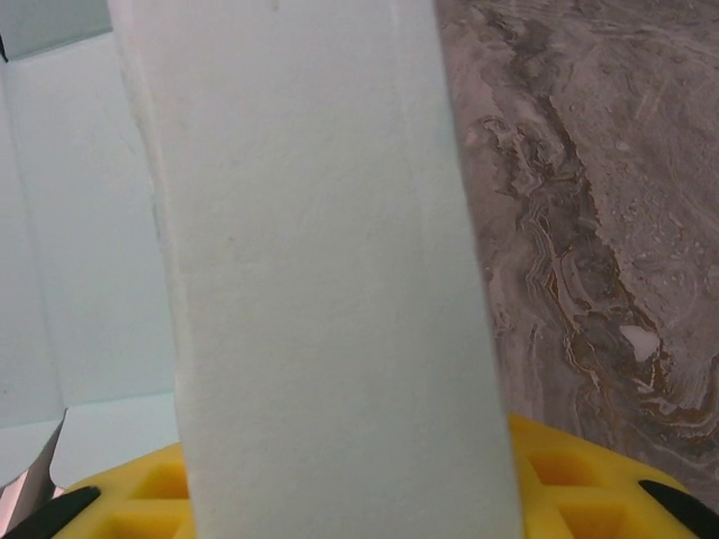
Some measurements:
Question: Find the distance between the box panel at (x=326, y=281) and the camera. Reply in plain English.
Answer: The camera sees the box panel at (x=326, y=281) at a depth of 48 millimeters.

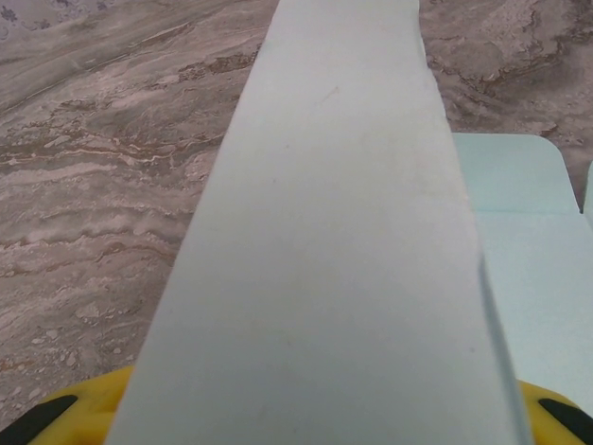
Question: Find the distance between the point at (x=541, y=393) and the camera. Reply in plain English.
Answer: The camera sees the point at (x=541, y=393) at a depth of 63 millimeters.

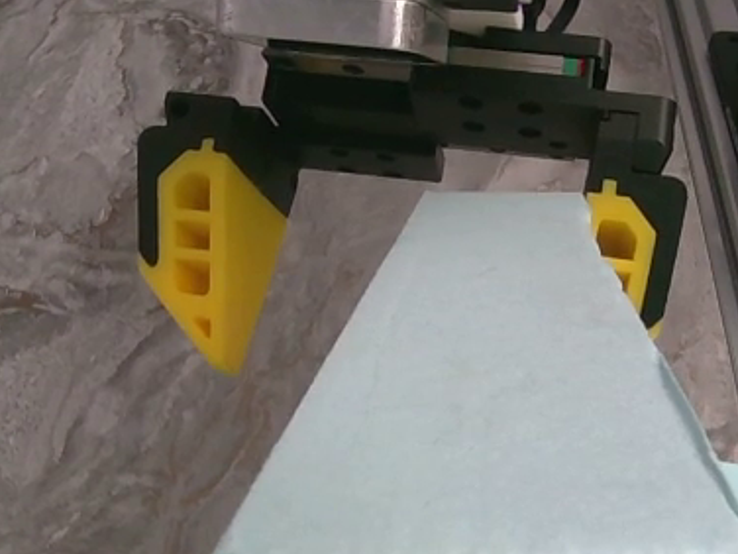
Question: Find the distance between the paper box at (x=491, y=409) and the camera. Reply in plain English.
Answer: The camera sees the paper box at (x=491, y=409) at a depth of 73 millimeters.

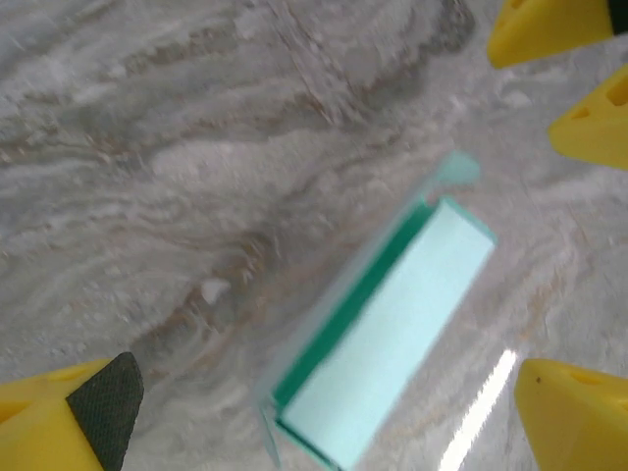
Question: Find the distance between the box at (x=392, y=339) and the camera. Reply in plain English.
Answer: The camera sees the box at (x=392, y=339) at a depth of 189 millimeters.

